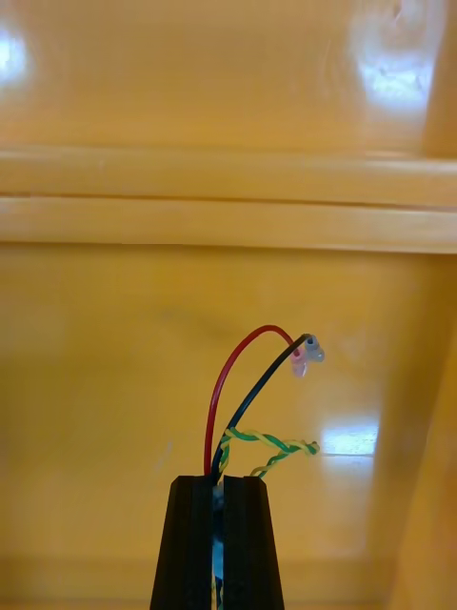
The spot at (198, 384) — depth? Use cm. 21.9
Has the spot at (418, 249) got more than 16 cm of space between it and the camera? No
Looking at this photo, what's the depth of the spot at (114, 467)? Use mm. 236
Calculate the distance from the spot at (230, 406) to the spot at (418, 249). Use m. 0.138
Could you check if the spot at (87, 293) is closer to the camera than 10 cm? No
